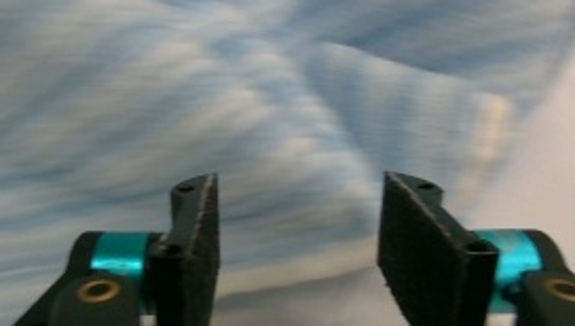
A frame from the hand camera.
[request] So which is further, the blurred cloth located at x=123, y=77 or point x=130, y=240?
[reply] The blurred cloth located at x=123, y=77
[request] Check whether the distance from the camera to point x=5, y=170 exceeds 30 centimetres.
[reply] No
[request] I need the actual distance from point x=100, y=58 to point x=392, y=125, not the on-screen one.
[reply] Approx. 9.7 centimetres
